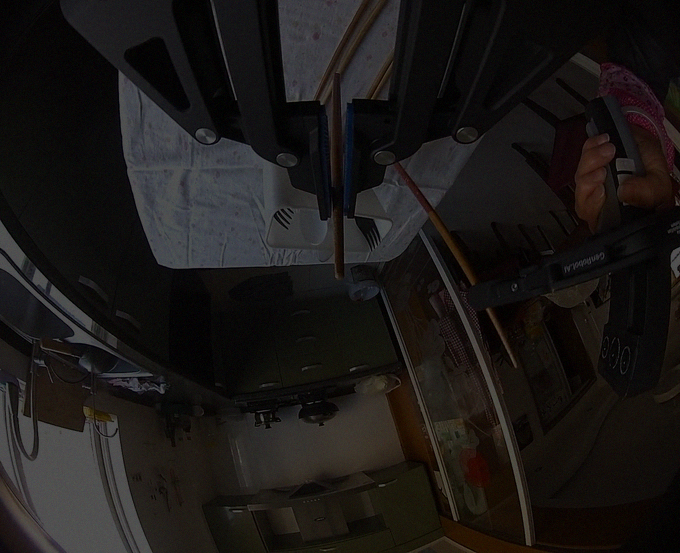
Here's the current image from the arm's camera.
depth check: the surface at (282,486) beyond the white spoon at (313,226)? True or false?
true

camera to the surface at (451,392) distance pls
4.2 feet

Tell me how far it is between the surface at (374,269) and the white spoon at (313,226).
6.0 feet

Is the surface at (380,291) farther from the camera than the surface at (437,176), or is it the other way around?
the surface at (380,291)

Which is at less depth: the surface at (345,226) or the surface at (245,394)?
the surface at (345,226)

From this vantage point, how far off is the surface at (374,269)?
6.9 feet

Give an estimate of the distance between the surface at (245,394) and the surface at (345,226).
5.5 feet

